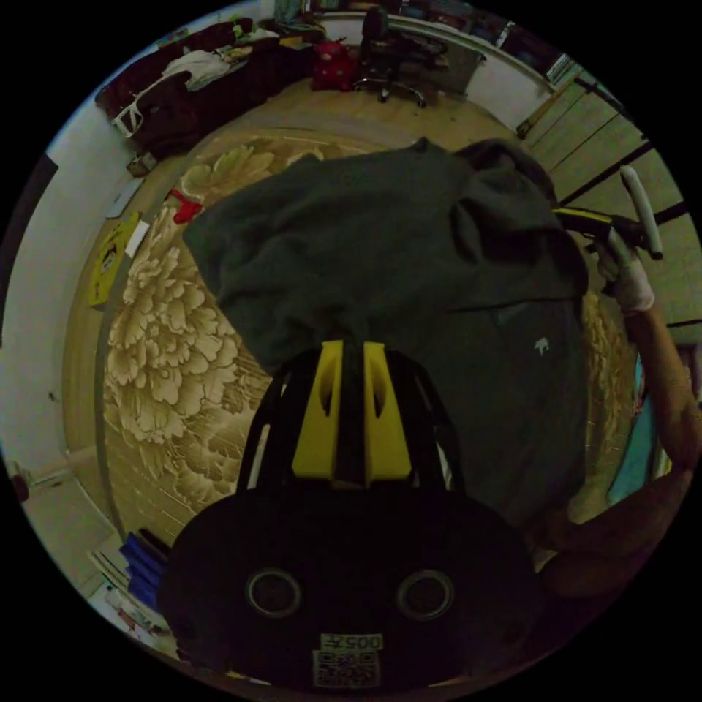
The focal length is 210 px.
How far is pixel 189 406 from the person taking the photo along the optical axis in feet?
0.67

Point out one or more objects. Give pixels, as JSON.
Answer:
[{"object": "floral rug", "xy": [168, 344]}, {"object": "green long sleeve", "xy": [409, 248]}]

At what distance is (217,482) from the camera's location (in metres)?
0.21

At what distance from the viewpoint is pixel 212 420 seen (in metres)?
0.21

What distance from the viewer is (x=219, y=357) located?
0.21 metres

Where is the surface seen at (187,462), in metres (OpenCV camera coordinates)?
(-0.231, 0.144, 0.202)

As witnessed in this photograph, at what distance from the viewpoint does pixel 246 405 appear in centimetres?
21.3

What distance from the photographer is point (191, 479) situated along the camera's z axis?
203 millimetres

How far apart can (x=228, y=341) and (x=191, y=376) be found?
0.07 m

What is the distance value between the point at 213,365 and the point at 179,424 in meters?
0.10

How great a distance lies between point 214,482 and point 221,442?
0.07m

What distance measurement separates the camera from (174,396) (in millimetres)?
200

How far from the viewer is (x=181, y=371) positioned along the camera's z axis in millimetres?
204

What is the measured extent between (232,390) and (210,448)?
0.09 metres

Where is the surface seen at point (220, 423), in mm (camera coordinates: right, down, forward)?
(-163, 79, 209)
